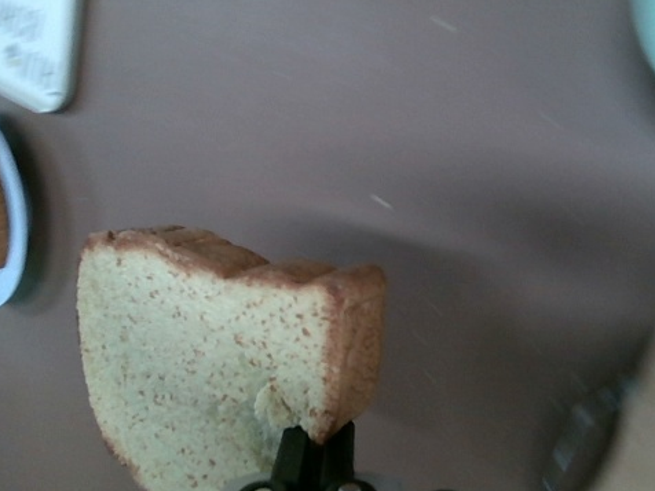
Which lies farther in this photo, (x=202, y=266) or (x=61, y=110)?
(x=61, y=110)

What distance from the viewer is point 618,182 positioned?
0.836 ft

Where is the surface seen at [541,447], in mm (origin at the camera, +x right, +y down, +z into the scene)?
(122, 115, 294)

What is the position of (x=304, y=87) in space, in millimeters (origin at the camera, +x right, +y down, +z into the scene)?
(-14, -103, 350)

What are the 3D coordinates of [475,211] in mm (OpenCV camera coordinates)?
(84, -19, 297)

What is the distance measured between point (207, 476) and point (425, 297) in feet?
0.572

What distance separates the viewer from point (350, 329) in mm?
141

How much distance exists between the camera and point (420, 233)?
0.319 metres

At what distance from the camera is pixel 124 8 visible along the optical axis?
1.437 feet

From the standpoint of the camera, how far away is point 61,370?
57.7 centimetres

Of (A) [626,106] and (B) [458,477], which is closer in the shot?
(A) [626,106]

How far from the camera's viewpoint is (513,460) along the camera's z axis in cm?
30.4

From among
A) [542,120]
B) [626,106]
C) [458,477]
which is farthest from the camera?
[458,477]

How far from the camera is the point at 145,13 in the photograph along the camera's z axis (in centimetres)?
42.5

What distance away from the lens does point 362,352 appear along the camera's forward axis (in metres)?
0.150

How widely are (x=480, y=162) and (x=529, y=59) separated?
0.058 m

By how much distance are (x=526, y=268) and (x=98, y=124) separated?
384 millimetres

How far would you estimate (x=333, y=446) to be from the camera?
0.465 ft

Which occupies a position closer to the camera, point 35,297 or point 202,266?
point 202,266

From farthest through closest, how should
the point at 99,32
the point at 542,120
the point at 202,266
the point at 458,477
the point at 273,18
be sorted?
the point at 99,32
the point at 273,18
the point at 458,477
the point at 542,120
the point at 202,266

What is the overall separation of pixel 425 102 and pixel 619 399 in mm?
192

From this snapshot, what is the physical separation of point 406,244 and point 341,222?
4.8cm

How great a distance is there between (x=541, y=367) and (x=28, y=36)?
1.746 ft
